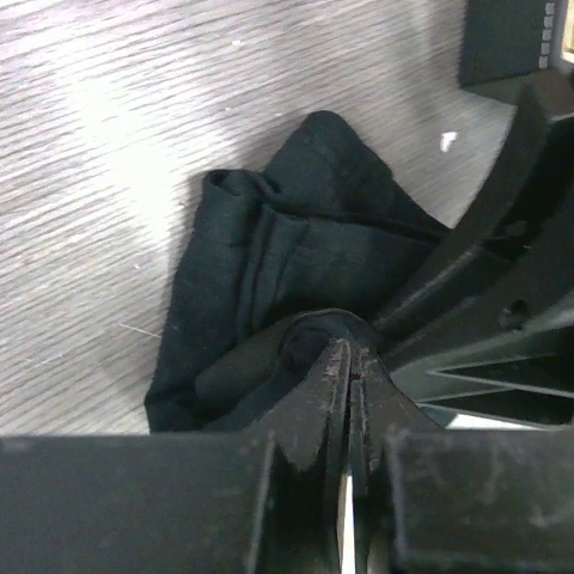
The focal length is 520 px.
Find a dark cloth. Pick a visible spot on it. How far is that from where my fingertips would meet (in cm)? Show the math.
Where the fingertips would meet: pixel (347, 352), depth ≈ 14.9 cm
Dark cloth: pixel (312, 239), depth ≈ 16.6 cm
Ahead = object depth − fingertip depth = 16.6 − 14.9 = 1.7 cm
Right of the fingertips ≈ -1.1 cm
Down from the fingertips ≈ -3.4 cm
Total distance = √(ahead² + right² + down²) = √(1.7² + (-1.1)² + (-3.4)²) = 4.0 cm
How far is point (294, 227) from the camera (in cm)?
16.1
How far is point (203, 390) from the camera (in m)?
0.162
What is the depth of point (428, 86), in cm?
21.2
